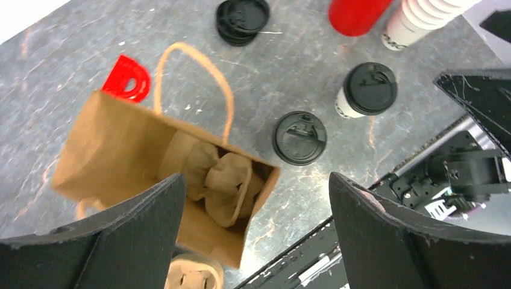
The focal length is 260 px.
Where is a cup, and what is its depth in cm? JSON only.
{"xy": [407, 28], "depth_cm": 46.8}
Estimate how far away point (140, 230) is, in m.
0.091
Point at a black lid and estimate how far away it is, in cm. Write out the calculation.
Location: (299, 138)
Edges: (287, 162), (311, 113)
Size in pixels = sqrt((311 - 287)^2 + (162 - 113)^2) = 55 px
Real size ≈ 8.7 cm
Distance = focal length * real size / size in pixels = 260 * 8.7 / 55 = 41.1 cm
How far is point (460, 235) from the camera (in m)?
0.063
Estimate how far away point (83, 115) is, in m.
0.275
